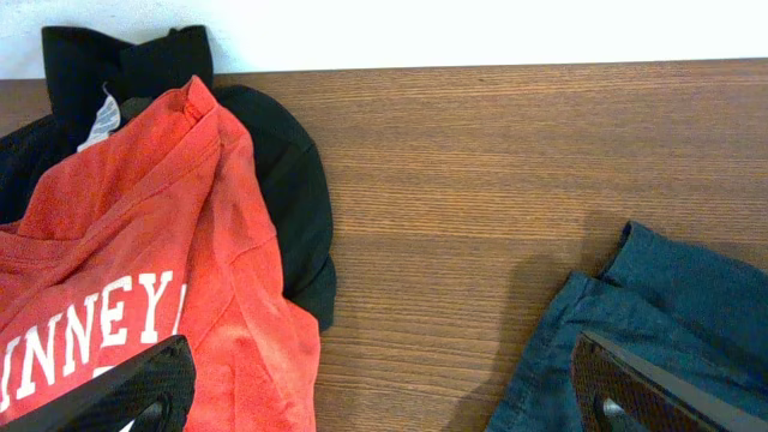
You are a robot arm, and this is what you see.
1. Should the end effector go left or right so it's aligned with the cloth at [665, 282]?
right
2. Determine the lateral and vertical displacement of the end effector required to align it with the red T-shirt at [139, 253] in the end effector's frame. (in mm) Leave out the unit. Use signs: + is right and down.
-153, 55
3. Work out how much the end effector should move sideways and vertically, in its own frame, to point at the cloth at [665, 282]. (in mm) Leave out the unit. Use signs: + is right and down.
178, 72
